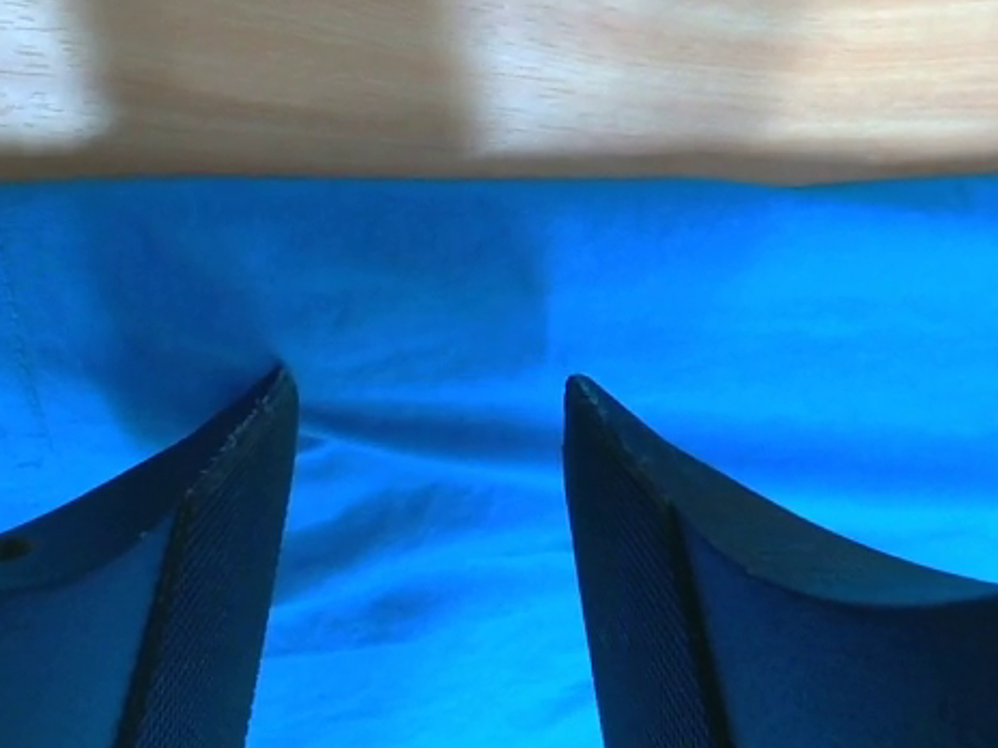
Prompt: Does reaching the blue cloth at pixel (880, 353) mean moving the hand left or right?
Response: right

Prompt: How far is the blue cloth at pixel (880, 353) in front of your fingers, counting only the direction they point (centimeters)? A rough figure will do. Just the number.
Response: 2

